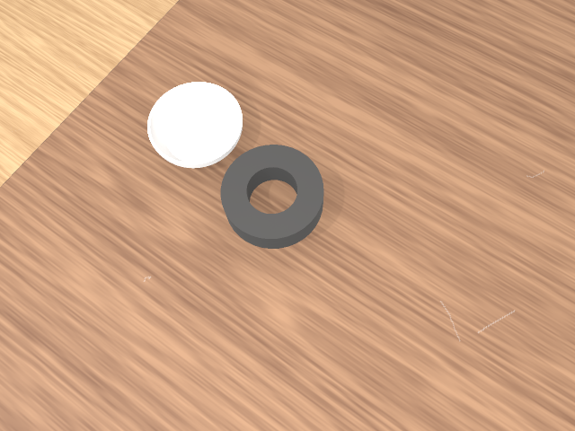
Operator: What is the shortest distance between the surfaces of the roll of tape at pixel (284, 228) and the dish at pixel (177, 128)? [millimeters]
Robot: 9 millimetres.
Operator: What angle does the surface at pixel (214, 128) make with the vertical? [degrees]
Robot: 90°.
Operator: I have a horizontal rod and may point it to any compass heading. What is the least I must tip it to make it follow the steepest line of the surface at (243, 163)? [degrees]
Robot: 0°.
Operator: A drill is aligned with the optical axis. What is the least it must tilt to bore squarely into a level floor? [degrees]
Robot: 22°.
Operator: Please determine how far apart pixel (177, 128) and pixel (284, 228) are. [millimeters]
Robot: 112 millimetres.
